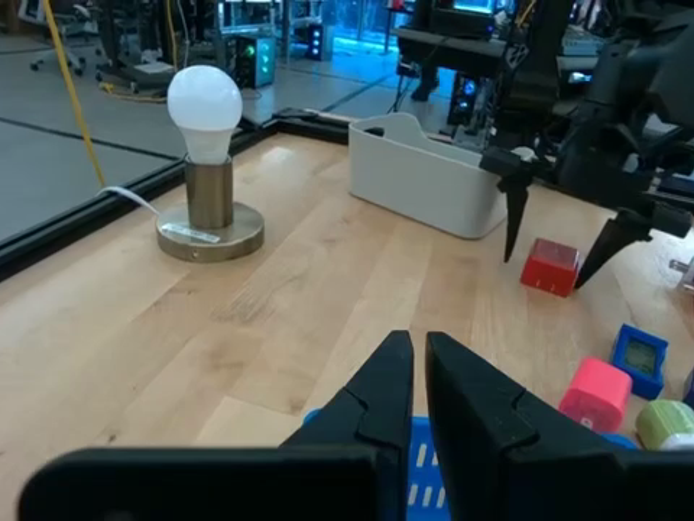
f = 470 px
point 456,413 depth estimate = 8 cm
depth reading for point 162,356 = 31 cm
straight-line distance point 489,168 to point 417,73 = 88 cm
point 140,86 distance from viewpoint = 425 cm
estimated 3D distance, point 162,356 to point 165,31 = 480 cm
